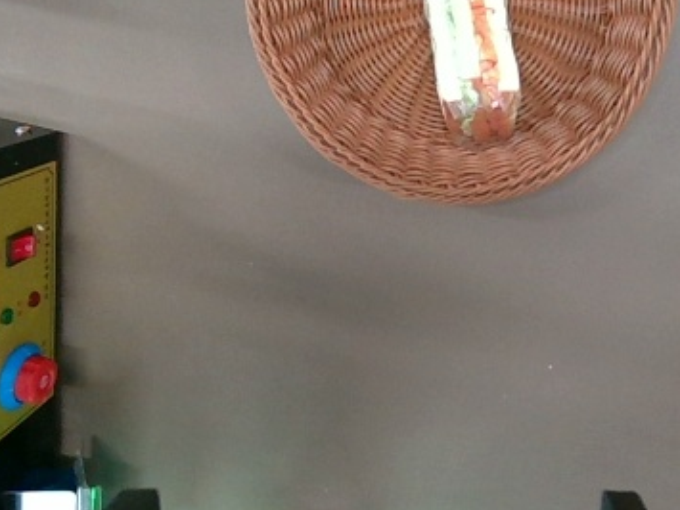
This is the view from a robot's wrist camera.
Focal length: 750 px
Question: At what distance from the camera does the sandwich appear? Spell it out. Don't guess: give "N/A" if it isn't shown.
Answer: eighteen inches

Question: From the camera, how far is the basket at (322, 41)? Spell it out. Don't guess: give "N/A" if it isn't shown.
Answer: twenty-three inches

